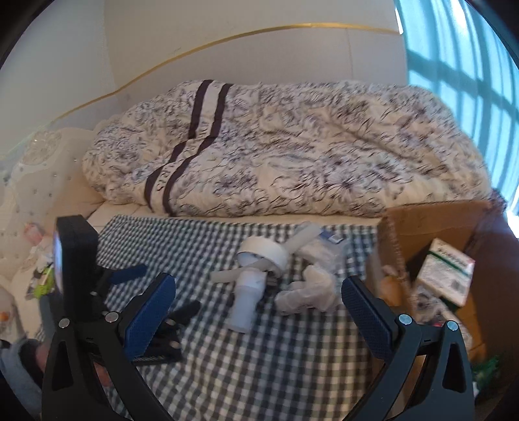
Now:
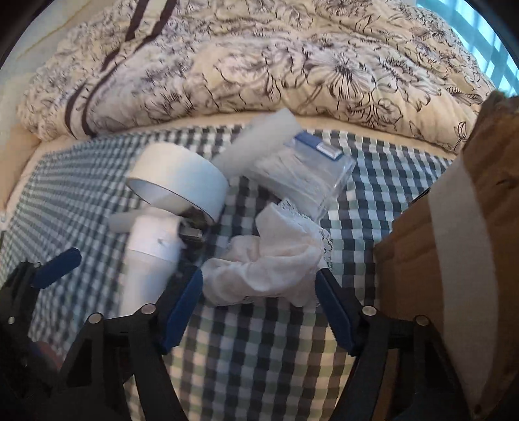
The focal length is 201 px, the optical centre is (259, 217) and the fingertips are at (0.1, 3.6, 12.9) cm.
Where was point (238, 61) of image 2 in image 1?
[285, 182]
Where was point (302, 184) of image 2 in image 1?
[323, 256]
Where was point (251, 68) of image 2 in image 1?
[294, 188]
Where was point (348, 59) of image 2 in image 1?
[350, 174]
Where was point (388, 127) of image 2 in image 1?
[375, 214]
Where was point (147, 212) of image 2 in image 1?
[247, 269]
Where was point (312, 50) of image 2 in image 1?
[329, 172]
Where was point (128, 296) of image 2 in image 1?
[240, 309]
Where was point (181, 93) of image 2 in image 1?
[252, 201]
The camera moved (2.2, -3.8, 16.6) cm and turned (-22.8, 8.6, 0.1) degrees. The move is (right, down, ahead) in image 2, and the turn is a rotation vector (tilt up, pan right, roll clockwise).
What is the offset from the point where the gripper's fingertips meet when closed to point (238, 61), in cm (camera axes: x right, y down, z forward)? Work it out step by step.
In image 1: (285, 182)
Lens distortion: too large to triangulate
Depth by eye ≈ 18.7 cm
Right of the camera ≈ -2.5 cm
Down from the camera ≈ -18.9 cm
From the fingertips = (right, down, depth) - fingertips = (-2.5, -18.9, 18.7) - (0.1, 3.6, 12.9) = (-2.6, -22.5, 5.8) cm
If I closed now, would that point be between the fingertips? no
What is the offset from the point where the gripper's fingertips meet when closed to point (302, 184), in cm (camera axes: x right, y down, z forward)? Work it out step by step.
In image 1: (323, 256)
Lens distortion: too large to triangulate
Depth by eye ≈ 13.5 cm
Right of the camera = (x - centre x) * depth / focal length = (302 - 259) * 13.5 / 201 = 2.9 cm
Down from the camera = (y - centre y) * depth / focal length = (184 - 217) * 13.5 / 201 = -2.2 cm
From the fingertips = (right, down, depth) - fingertips = (2.9, -2.2, 13.5) - (0.1, 3.6, 12.9) = (2.8, -5.8, 0.6) cm
If I closed now, would that point be between the fingertips? no
